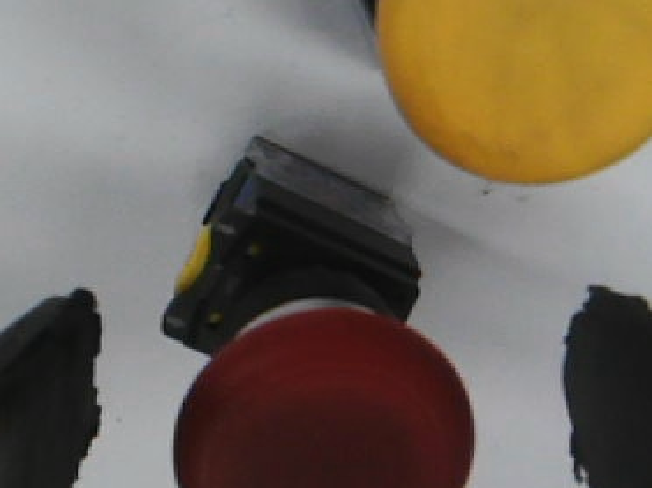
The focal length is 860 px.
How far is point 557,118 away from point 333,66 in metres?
0.08

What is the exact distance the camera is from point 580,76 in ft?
0.31

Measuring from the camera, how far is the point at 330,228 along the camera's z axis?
0.15 meters

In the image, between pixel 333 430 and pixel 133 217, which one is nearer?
pixel 333 430

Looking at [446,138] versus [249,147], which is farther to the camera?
[249,147]

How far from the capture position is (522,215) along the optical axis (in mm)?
185

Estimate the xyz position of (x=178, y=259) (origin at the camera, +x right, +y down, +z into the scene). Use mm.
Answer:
(-31, 3, 182)

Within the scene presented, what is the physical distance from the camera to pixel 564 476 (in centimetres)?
21.3

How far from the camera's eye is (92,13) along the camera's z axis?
16.0 cm

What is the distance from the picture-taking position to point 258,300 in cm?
13.8

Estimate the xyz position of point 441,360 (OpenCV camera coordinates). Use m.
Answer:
(0.015, 0.014, 0.111)

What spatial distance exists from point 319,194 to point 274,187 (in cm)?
1.1

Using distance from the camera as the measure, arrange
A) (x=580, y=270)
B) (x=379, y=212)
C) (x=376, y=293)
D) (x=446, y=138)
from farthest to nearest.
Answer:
(x=580, y=270)
(x=379, y=212)
(x=376, y=293)
(x=446, y=138)

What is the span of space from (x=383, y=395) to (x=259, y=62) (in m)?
0.08

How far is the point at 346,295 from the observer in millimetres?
133

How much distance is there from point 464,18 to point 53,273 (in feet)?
0.39

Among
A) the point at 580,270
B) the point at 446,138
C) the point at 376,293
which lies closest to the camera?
the point at 446,138

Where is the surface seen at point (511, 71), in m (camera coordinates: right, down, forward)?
(0.021, -0.019, 0.094)

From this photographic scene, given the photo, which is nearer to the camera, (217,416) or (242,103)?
(217,416)

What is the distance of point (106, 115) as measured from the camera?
0.17 metres

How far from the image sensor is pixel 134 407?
19.5cm

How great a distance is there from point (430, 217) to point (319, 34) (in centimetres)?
4.6

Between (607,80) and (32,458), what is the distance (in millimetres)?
76
